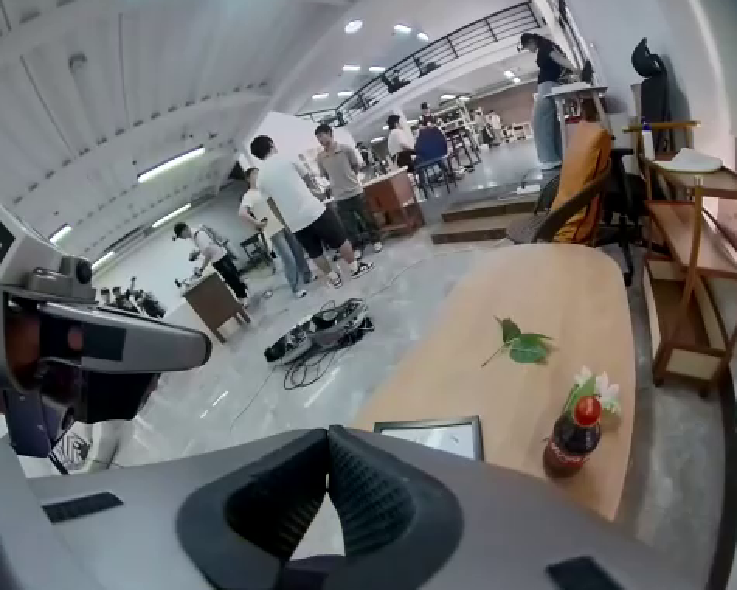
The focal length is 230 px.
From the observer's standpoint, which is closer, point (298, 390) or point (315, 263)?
point (298, 390)

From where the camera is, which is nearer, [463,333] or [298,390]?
[463,333]

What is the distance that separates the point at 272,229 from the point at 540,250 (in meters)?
2.538

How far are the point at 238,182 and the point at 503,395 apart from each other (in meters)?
6.173

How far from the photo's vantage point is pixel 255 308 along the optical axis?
3097mm

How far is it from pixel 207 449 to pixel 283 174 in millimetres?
2251

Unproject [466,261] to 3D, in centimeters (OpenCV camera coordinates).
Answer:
(78.4, -26.9, 185.8)

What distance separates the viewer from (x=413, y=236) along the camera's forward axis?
9.312 ft

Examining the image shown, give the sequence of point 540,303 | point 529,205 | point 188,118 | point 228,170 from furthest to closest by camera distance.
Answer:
point 228,170, point 188,118, point 529,205, point 540,303

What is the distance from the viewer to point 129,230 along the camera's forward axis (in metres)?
3.523

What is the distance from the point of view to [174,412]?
157.8 centimetres

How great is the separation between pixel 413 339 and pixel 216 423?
1.471 metres

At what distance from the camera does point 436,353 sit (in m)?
0.571

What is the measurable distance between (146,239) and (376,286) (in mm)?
5344

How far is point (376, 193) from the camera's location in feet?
9.259

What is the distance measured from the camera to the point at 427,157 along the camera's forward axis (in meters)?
2.813

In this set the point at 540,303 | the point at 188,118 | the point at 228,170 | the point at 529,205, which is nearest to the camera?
the point at 540,303

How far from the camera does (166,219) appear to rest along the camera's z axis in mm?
4009

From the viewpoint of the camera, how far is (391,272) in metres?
2.232

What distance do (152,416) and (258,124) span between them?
4771 millimetres

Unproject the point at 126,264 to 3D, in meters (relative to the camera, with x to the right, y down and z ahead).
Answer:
(-5.266, -0.790, 3.549)

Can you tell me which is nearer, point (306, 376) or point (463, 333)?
point (463, 333)

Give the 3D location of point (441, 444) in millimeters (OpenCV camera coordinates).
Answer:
(138, 263, 373)
